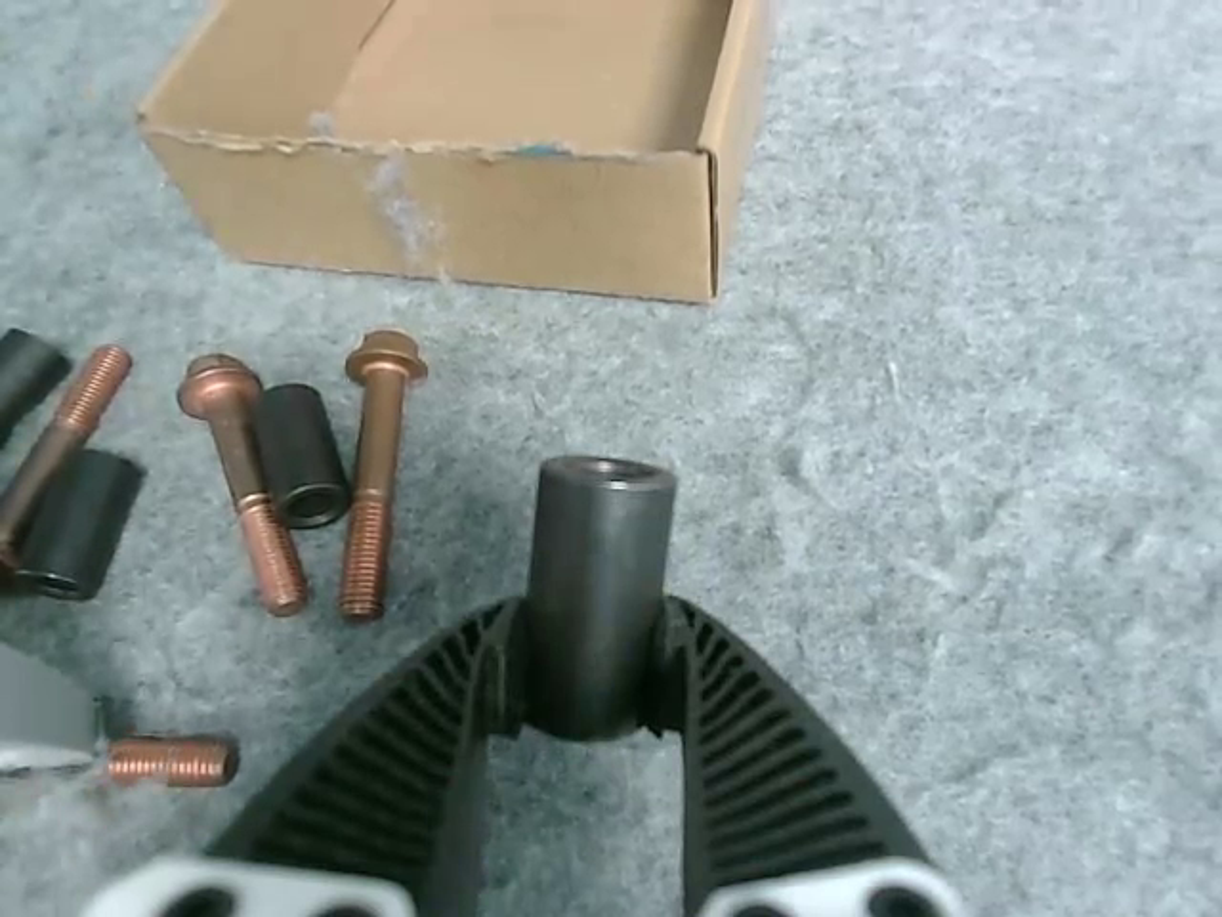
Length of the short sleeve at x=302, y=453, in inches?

1.5 inches

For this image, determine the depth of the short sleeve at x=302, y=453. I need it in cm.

20.9 centimeters

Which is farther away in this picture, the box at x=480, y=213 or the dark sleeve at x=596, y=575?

The box

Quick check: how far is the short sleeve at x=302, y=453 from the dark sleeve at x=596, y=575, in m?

0.120 meters

